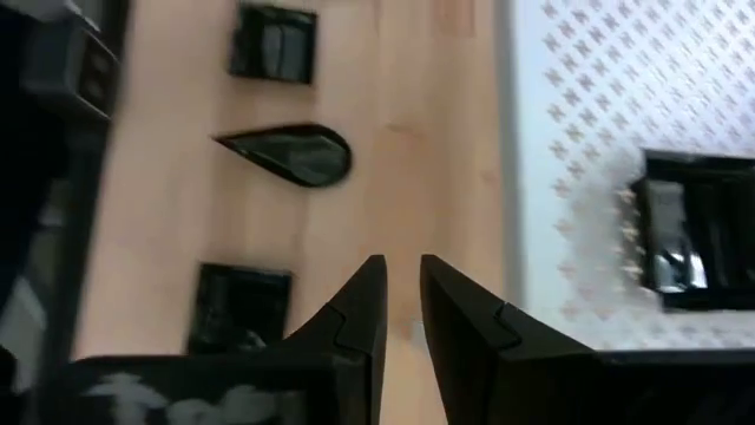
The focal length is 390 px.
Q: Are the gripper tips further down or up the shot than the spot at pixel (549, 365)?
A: up
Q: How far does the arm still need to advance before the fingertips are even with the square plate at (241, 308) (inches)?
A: about 4.6 in
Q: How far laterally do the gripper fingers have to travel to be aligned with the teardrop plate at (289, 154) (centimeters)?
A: left: 7.2 cm
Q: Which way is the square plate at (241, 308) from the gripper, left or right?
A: left
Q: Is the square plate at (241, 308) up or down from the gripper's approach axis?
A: down
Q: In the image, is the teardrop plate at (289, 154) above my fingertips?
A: yes
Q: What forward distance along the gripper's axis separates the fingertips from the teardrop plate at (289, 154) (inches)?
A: about 6.9 in
